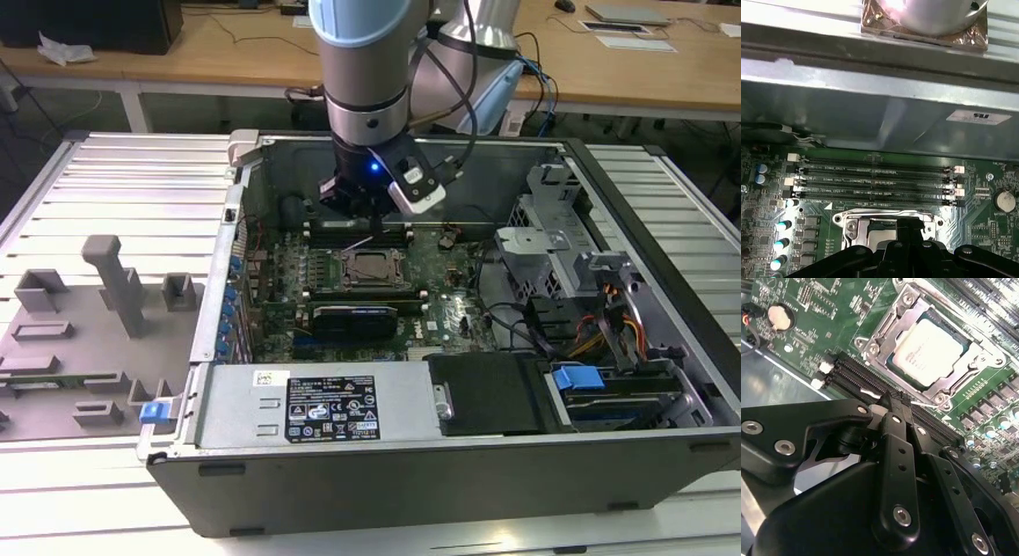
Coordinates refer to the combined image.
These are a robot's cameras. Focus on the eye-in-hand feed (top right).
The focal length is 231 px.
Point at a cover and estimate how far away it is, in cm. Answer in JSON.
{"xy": [883, 219], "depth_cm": 20.5}
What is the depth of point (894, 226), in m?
0.203
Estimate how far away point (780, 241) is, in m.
0.184
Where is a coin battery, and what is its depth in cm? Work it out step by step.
Location: (1004, 200)
Edges: (1005, 190), (1005, 212)
Size in the image = 212 - 190 = 22 px
Actual size: about 2.0 cm
Distance = focal length * actual size / size in the image = 231 * 2.0 / 22 = 21.0 cm
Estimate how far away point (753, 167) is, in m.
0.201
